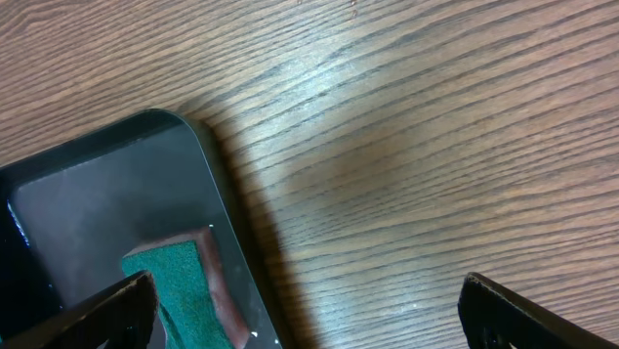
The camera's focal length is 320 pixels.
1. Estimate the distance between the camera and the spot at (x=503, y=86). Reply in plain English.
19.0 cm.
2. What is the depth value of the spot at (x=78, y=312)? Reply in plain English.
Somewhere near 6.7 cm.
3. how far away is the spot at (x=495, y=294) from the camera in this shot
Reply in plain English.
That's 7.8 cm.
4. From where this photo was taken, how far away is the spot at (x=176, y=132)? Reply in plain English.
21.2 cm or so.
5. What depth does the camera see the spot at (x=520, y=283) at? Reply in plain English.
Roughly 21.4 cm.
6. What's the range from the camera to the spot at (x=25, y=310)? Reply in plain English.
22.6 cm from the camera.
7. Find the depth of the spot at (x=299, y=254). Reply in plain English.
Maybe 22.5 cm.
